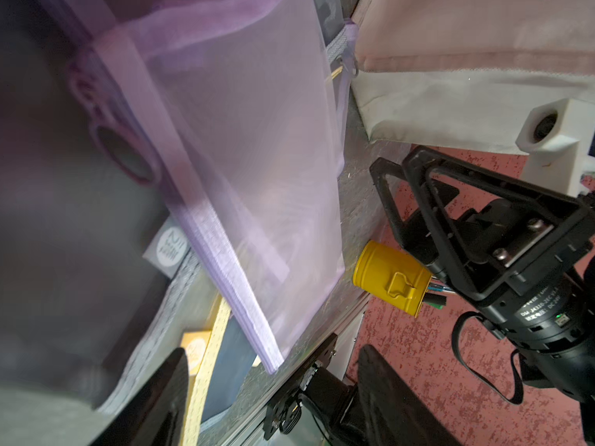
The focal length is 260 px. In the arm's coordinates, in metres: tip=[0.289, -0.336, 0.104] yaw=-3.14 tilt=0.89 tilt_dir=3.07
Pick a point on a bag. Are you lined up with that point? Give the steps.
Bag: pixel (488, 101)
Where the gripper would land if it went straight down: (193, 291)
Offset right in the picture ~ 0.269 m
Offset up in the picture ~ 0.054 m
Picture right, in the arm's axes = (cos(yaw), sin(yaw)) = (cos(-3.14), sin(-3.14)) = (-1.000, -0.002)
Picture up, in the arm's axes = (-sin(yaw), cos(yaw)) = (0.002, -1.000)
Move = offset right * picture right + offset up * picture up = 0.269 * (-1.000, -0.002) + 0.054 * (0.002, -1.000) = (-0.269, -0.055) m
Goal = tip + move = (0.289, -0.336) + (-0.269, -0.055) = (0.020, -0.391) m
Length of the move = sqrt((-0.269)**2 + (-0.055)**2) = 0.275 m
Lined up (within 0.02 m)? 0.275 >= 0.02, so no
